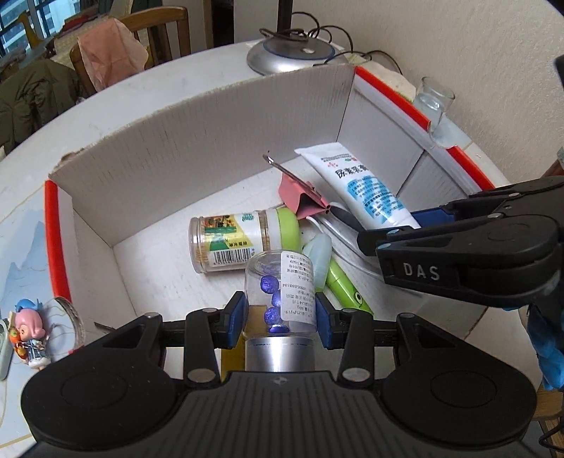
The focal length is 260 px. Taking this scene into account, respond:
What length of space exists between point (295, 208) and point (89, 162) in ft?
0.542

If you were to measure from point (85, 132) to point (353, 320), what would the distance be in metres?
0.422

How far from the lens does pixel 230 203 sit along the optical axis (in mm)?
248

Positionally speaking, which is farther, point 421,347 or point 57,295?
point 57,295

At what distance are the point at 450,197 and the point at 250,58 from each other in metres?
0.382

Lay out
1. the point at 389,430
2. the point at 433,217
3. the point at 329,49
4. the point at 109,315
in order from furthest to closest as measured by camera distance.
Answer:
the point at 329,49, the point at 433,217, the point at 109,315, the point at 389,430

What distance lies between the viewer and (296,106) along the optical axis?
21.8 centimetres

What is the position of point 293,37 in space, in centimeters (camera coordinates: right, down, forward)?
(2.6, -36.5, 38.7)

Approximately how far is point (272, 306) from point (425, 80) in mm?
350

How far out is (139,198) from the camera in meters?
0.198

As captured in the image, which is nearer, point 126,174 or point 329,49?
point 126,174

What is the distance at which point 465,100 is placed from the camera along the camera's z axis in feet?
1.193

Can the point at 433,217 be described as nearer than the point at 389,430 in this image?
No

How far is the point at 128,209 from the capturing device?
198 millimetres

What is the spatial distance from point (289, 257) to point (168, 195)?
0.454ft

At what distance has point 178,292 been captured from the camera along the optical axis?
8.06 inches

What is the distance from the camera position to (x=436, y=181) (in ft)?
0.635

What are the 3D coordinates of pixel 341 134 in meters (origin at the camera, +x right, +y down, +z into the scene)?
(0.071, -0.115, 0.281)

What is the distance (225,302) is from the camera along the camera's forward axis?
0.671 feet

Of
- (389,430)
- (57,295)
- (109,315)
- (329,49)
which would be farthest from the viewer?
(329,49)

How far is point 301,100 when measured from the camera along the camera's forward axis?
0.703 ft

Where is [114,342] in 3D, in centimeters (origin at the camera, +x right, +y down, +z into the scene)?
(-5.5, 3.6, 7.1)

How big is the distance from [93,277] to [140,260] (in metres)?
0.070
